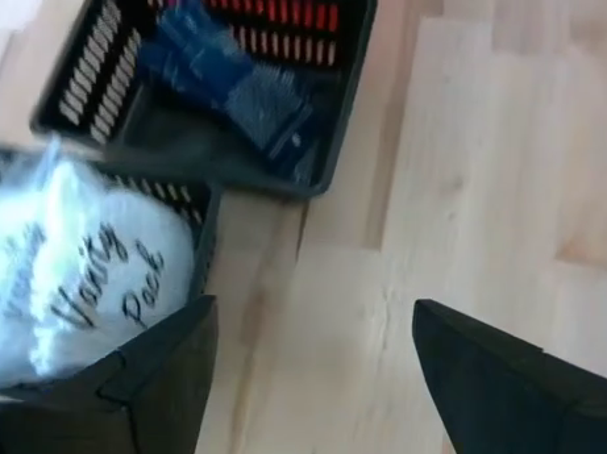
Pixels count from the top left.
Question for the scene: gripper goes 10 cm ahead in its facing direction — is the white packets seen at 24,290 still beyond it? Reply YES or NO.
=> NO
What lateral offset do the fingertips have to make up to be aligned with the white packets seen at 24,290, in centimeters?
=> Left: 11.5 cm
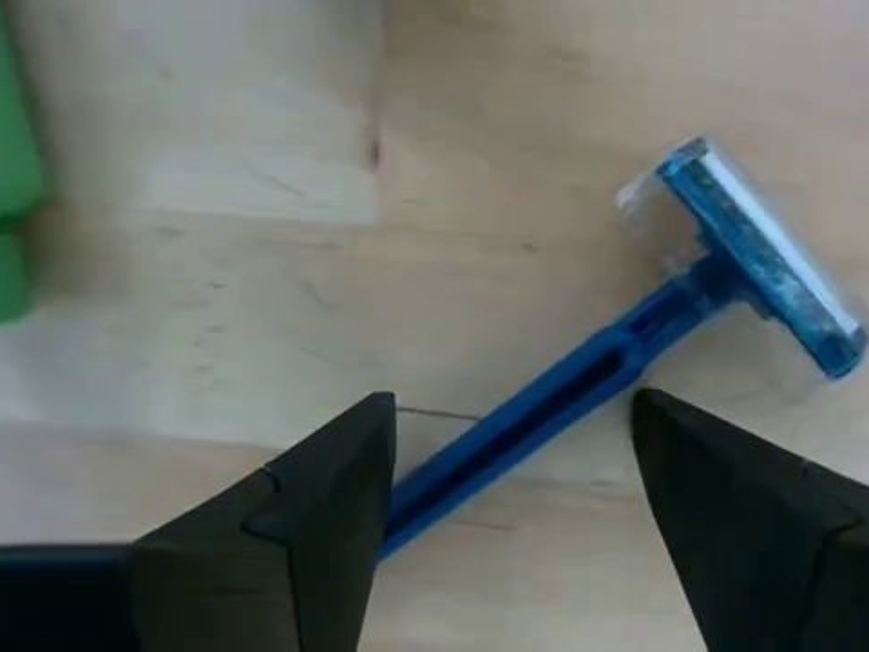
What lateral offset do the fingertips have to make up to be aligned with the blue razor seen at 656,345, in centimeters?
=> Right: 2.0 cm
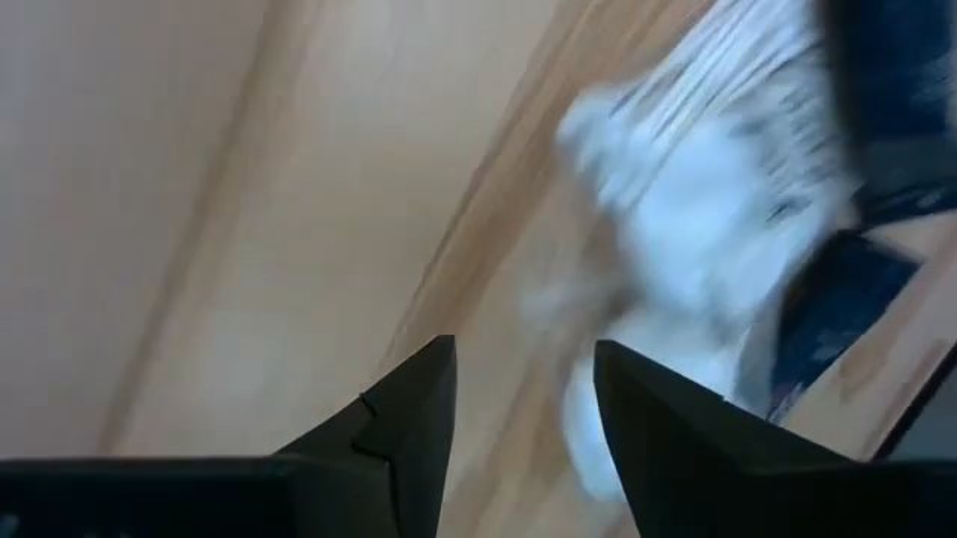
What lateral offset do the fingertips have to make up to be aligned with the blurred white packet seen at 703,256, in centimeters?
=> Right: 6.6 cm
